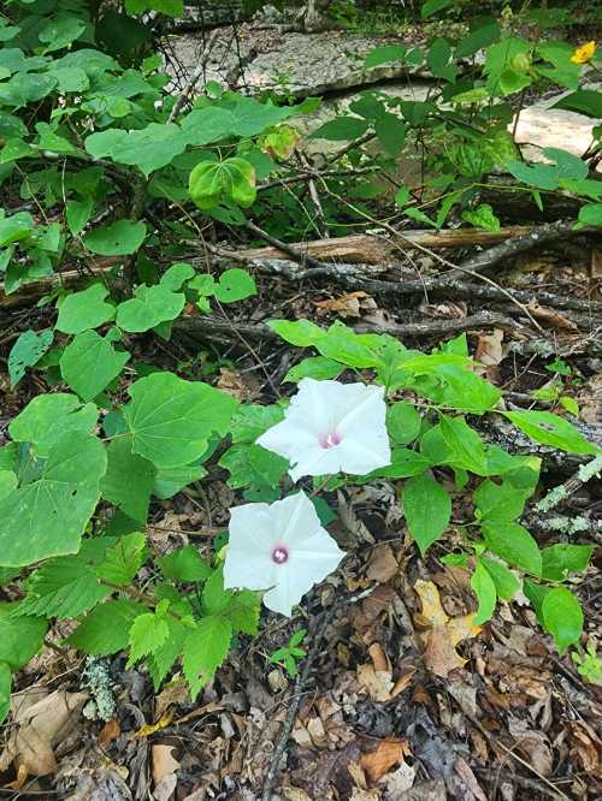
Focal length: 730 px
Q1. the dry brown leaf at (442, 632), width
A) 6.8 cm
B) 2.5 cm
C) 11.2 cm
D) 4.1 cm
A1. D) 4.1 cm

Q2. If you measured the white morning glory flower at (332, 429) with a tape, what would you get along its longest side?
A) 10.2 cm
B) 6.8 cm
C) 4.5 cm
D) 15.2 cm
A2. B) 6.8 cm

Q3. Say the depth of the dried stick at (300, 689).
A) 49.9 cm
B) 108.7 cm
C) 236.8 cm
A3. A) 49.9 cm

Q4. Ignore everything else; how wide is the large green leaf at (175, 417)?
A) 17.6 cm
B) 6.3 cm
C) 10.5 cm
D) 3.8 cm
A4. B) 6.3 cm

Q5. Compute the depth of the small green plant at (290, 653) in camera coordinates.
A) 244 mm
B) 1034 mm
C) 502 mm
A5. C) 502 mm

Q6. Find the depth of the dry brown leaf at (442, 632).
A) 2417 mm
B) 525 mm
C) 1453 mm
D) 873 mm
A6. B) 525 mm

